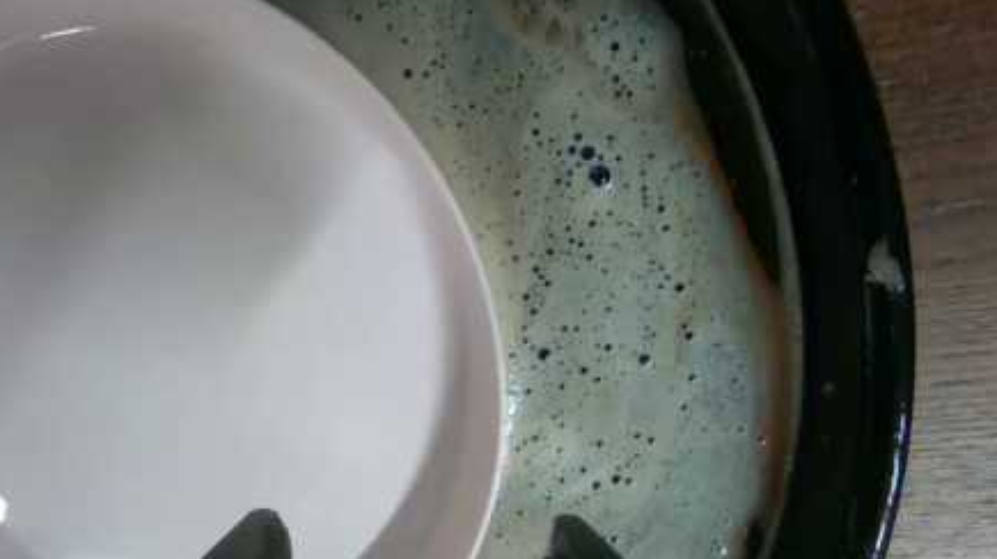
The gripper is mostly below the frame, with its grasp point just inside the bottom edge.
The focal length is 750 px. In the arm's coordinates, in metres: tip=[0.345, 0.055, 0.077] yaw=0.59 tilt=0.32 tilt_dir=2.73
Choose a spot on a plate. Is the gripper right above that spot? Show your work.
Plate: at (143, 257)
Where the gripper would land: (473, 369)
Gap right in the image: about -0.083 m
Gap up in the image: about 0.023 m
Image right, in the arm's axes = (cos(yaw), sin(yaw)) = (cos(0.59), sin(0.59)) = (0.831, 0.556)
Image up, in the arm's axes = (-sin(yaw), cos(yaw)) = (-0.556, 0.831)
Move = gap right * image right + gap up * image up = -0.083 * (0.831, 0.556) + 0.023 * (-0.556, 0.831) = (-0.082, -0.027) m
Target = tip + move = (0.345, 0.055) + (-0.082, -0.027) = (0.263, 0.028) m
Distance to move = sqrt((-0.082)^2 + (-0.027)^2) = 0.086 m
Lined up (within 0.02 m)? 0.086 >= 0.02, so no
